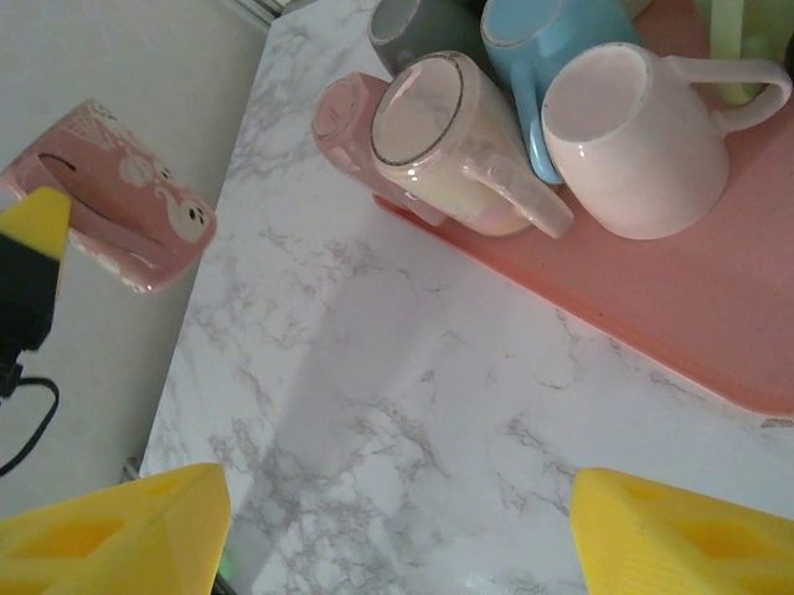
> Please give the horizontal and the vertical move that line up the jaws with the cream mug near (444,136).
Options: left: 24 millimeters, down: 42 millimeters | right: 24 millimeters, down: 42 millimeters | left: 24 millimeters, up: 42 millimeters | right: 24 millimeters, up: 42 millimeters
right: 24 millimeters, up: 42 millimeters
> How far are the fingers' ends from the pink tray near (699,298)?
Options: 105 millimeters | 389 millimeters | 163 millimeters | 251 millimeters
251 millimeters
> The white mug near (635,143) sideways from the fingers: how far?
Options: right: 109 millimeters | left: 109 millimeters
right: 109 millimeters
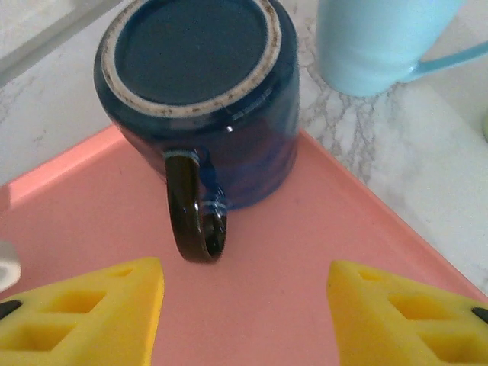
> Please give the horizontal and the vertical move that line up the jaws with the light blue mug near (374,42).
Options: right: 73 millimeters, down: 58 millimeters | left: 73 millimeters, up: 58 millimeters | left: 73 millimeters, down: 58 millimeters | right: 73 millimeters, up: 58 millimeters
right: 73 millimeters, up: 58 millimeters
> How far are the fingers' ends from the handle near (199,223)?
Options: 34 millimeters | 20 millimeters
34 millimeters
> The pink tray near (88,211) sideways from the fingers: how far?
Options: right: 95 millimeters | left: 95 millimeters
left: 95 millimeters
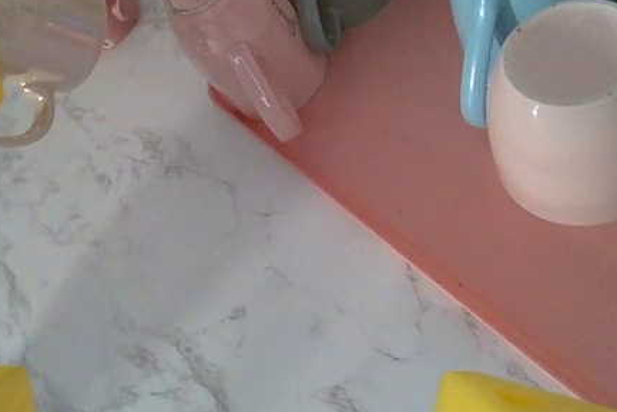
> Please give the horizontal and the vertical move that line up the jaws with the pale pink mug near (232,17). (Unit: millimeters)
left: 2 millimeters, up: 19 millimeters
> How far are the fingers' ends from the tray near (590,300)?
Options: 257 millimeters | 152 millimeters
257 millimeters
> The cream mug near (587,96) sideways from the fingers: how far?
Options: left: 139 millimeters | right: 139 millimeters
right: 139 millimeters
